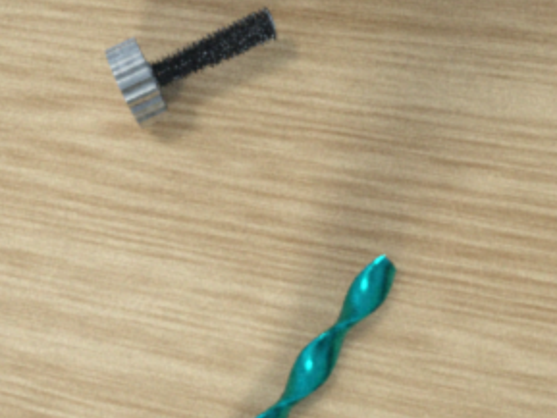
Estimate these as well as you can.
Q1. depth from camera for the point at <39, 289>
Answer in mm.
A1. 139 millimetres.

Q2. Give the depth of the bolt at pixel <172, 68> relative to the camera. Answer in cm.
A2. 14.0 centimetres.

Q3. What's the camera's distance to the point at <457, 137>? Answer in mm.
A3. 144 millimetres.

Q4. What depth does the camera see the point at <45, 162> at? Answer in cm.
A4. 14.9 centimetres.

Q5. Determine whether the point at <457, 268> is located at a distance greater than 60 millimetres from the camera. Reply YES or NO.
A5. YES.

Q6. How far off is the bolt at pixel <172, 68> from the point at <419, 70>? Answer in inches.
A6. 2.3 inches.

